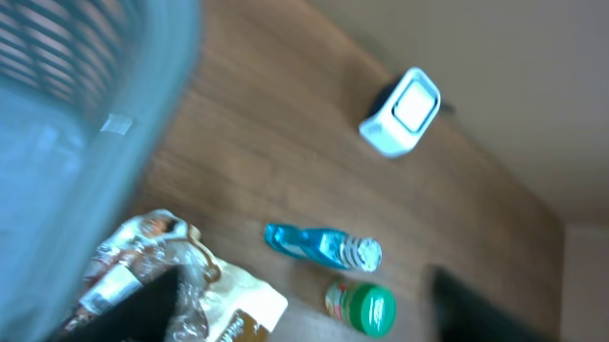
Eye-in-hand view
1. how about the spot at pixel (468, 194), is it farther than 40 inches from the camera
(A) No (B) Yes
(A) No
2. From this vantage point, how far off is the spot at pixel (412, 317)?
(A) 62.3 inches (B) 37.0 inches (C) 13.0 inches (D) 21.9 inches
(D) 21.9 inches
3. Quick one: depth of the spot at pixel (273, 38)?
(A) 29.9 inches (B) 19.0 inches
(B) 19.0 inches
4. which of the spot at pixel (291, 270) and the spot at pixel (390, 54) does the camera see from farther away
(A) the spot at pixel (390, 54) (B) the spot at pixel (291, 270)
(A) the spot at pixel (390, 54)
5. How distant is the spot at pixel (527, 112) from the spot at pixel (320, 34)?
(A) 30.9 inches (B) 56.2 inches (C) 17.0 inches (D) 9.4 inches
(C) 17.0 inches
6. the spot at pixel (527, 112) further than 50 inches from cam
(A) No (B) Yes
(A) No
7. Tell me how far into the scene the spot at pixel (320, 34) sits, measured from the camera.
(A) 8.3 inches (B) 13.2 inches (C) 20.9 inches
(C) 20.9 inches
